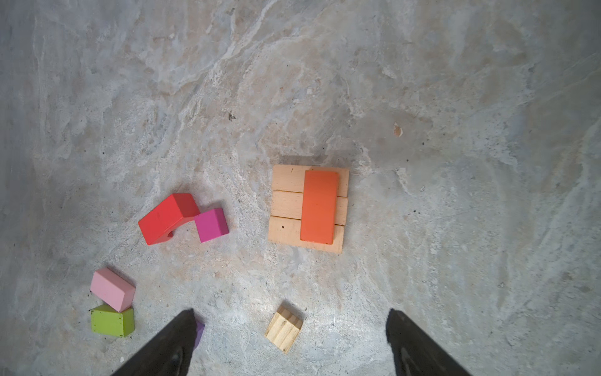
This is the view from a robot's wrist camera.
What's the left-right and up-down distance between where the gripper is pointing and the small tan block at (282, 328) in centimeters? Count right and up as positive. [-0.5, -11.7]
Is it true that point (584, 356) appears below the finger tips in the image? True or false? True.
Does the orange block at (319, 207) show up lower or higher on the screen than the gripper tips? Higher.
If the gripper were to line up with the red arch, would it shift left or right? left
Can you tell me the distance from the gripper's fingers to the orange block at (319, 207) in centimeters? 10.7
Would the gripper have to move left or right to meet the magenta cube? left
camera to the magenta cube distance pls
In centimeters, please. 23.5
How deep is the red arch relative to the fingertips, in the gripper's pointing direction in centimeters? 14.1
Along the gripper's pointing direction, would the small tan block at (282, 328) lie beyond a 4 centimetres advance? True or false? True.
